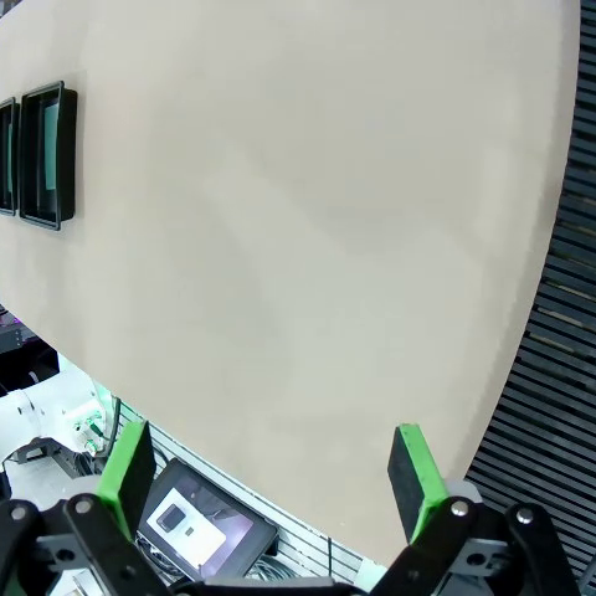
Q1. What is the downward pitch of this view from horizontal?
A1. 52 degrees

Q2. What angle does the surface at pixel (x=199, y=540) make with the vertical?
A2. 40 degrees

